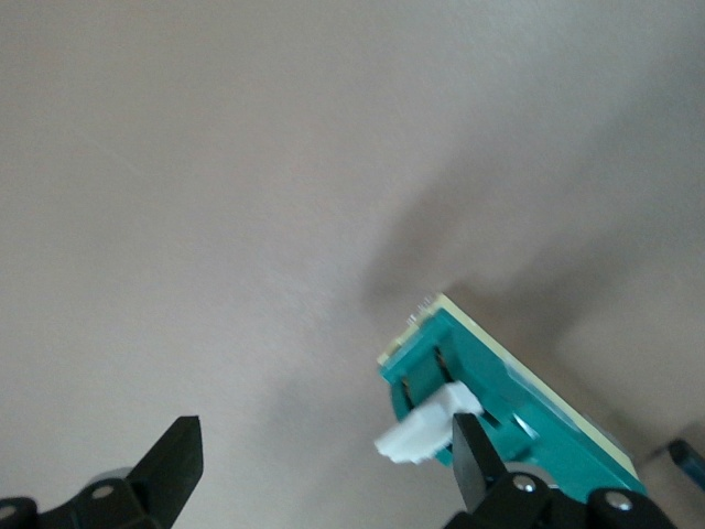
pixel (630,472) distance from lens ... 189 mm
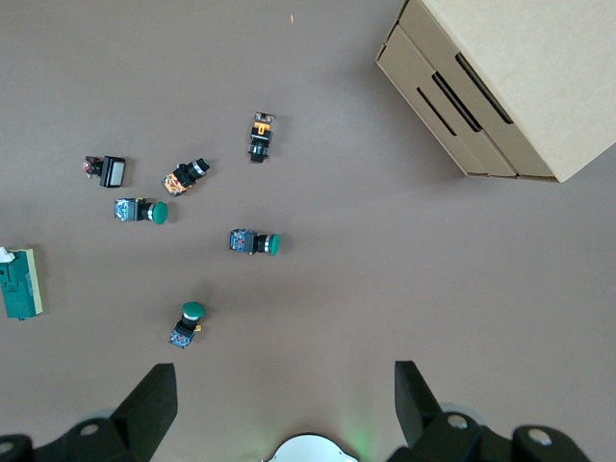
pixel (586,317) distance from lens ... 657 mm
